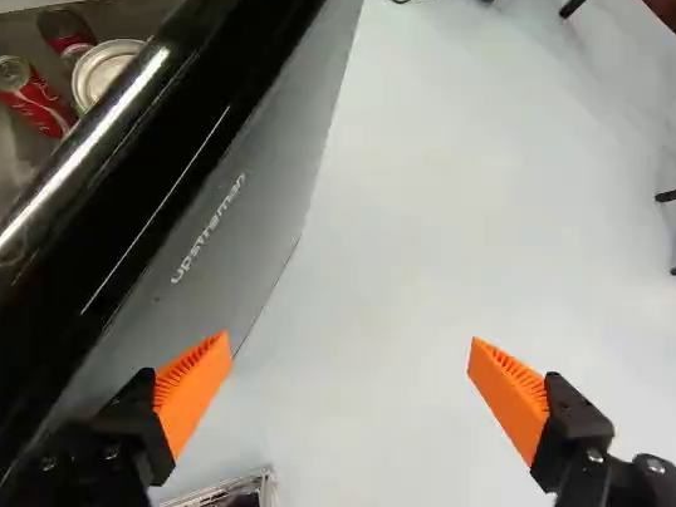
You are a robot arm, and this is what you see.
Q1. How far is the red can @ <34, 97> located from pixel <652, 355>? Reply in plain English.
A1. About 194.2 centimeters apart.

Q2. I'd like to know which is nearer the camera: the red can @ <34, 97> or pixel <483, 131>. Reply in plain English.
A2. The red can @ <34, 97>, by the look of it.

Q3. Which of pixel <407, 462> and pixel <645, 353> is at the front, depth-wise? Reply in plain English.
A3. Pixel <407, 462> is the nearer one.

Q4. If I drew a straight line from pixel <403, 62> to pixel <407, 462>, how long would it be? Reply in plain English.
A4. approx 138.2 centimeters

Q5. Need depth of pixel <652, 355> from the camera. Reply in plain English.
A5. 113.0 centimeters from the camera.

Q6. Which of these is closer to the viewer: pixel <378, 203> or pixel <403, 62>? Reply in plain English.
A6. Pixel <378, 203>, by the look of it.

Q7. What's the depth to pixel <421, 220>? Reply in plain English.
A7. Somewhere near 104.0 centimeters.

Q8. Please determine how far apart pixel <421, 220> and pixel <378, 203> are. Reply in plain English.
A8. The distance is about 16.1 centimeters.

